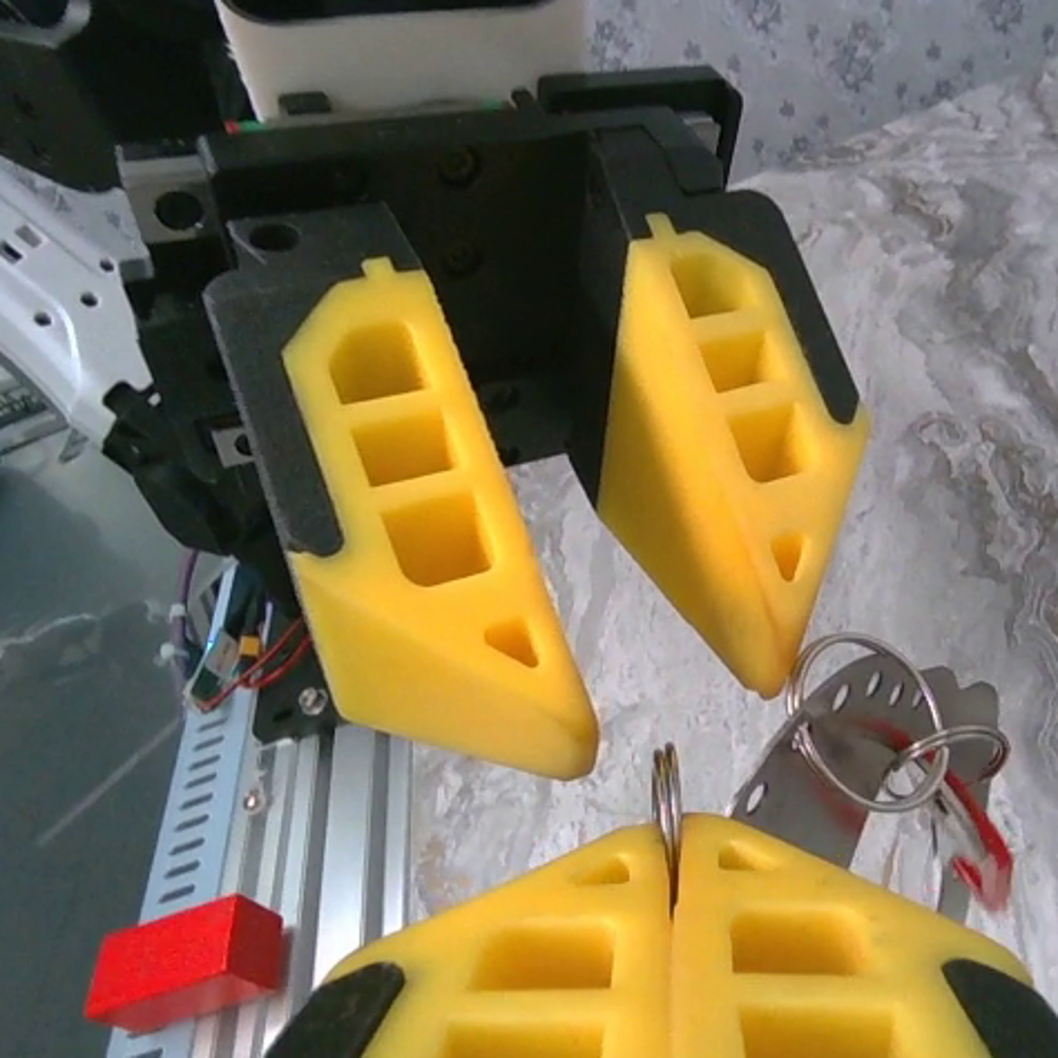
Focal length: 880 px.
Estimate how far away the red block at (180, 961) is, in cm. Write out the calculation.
Physical span ≈ 3.8 cm
Endpoints: (167, 917), (197, 1013)
Apparent span = √((197 − 167)² + (1013 − 917)²) = 101 px
Depth = focal length × physical span ÷ apparent span = 880 × 3.8 ÷ 101 = 33.1 cm
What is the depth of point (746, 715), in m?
0.348
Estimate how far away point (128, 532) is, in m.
0.577
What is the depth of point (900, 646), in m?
0.348
